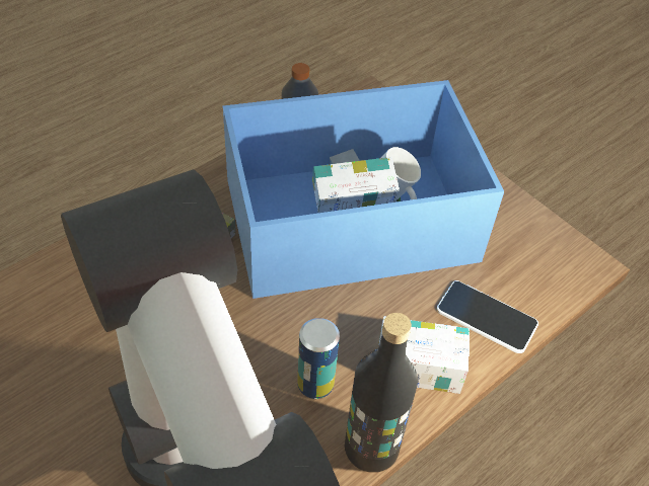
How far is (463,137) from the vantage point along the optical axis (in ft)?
4.256

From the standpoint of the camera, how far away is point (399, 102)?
4.445 feet

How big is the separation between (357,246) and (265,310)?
17.4 centimetres

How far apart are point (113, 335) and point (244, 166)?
14.66 inches

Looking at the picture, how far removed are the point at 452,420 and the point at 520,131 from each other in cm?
177.1

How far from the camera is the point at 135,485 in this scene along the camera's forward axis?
3.470ft

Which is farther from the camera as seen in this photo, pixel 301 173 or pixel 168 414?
pixel 301 173

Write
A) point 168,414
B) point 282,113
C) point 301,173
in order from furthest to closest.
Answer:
point 301,173
point 282,113
point 168,414

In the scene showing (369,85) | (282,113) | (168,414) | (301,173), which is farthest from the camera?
(369,85)

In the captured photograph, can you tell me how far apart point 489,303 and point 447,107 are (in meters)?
0.337

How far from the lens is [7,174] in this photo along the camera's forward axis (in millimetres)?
2494

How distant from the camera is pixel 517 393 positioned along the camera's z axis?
82.17 inches

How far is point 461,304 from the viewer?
4.128ft

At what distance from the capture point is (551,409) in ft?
6.764

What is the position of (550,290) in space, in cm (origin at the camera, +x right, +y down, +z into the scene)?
(36.3, 7.6, 129.4)

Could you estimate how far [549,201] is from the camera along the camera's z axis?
8.295 feet

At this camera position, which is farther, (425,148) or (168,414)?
(425,148)

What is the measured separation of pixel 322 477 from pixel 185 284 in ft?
0.586

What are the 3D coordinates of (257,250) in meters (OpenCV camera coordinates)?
(-0.098, 0.011, 1.168)

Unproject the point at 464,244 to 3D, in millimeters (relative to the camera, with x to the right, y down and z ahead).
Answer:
(222, 2, 1275)

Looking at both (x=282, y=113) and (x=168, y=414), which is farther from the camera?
(x=282, y=113)

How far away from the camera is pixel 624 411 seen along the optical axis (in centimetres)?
206.7

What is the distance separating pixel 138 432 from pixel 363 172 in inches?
19.97
